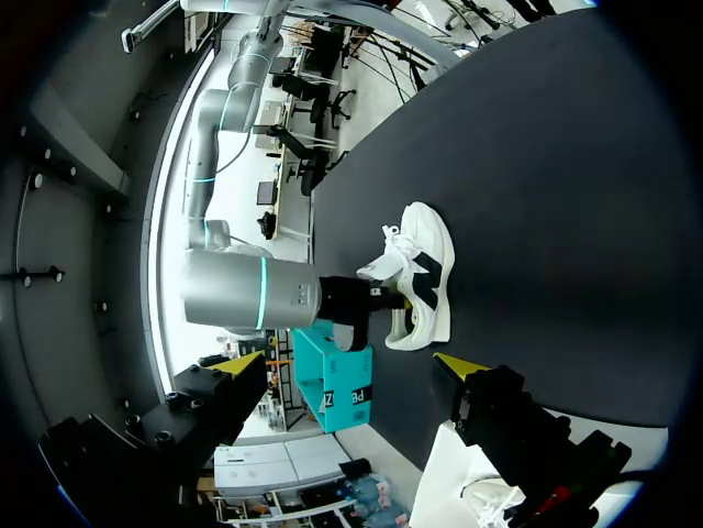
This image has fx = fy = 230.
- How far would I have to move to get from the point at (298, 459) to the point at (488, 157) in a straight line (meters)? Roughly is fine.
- 3.6 meters
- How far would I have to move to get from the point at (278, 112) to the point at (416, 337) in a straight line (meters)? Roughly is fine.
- 4.2 meters
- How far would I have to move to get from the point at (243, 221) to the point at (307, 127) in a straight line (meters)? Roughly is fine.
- 1.9 meters
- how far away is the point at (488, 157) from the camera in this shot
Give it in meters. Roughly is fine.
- 0.3 meters
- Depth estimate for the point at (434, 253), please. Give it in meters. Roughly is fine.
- 0.4 meters
